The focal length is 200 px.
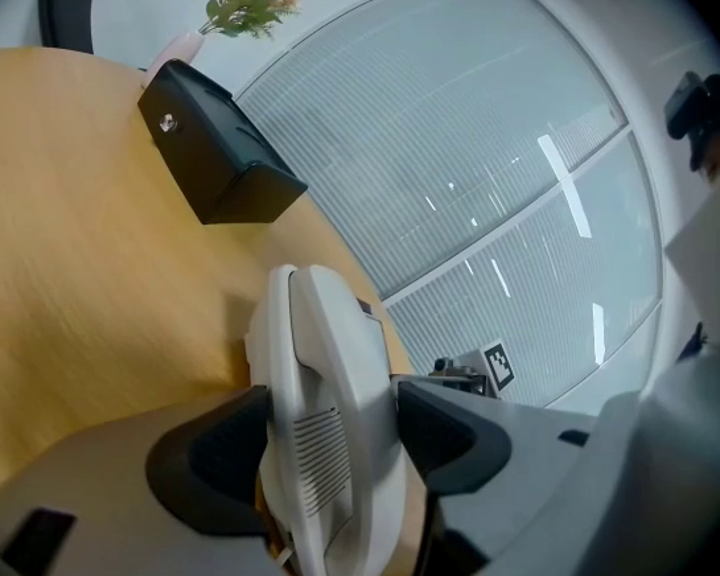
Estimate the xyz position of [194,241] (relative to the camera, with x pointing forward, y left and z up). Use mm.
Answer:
(131, 135, 40)

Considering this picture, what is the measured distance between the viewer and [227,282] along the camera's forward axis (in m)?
0.143

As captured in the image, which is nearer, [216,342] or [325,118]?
[216,342]

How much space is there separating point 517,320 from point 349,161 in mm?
938

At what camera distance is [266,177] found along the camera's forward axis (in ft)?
0.540

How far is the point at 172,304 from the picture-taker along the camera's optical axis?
0.091 meters

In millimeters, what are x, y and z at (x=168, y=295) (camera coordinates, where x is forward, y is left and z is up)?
(91, 117, -4)

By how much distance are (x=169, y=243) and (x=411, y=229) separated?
2.333ft

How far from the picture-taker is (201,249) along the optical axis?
13.4 cm

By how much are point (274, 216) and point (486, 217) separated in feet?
2.408

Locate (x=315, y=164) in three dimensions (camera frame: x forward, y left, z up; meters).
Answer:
(0.670, 0.160, 0.468)

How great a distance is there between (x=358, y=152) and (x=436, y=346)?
0.831m

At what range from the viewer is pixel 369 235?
0.735 metres

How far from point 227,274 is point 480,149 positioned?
2.830 feet

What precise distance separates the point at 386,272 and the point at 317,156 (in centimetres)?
51.6

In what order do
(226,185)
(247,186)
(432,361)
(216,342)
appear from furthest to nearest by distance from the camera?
(432,361)
(247,186)
(226,185)
(216,342)

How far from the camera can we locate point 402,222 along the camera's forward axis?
708 mm

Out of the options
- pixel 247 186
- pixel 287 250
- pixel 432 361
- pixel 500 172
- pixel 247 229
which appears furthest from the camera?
pixel 432 361

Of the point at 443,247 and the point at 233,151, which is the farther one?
the point at 443,247

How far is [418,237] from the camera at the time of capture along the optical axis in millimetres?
718

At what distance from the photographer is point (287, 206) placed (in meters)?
0.269

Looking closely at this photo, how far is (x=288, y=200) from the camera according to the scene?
25.1 cm
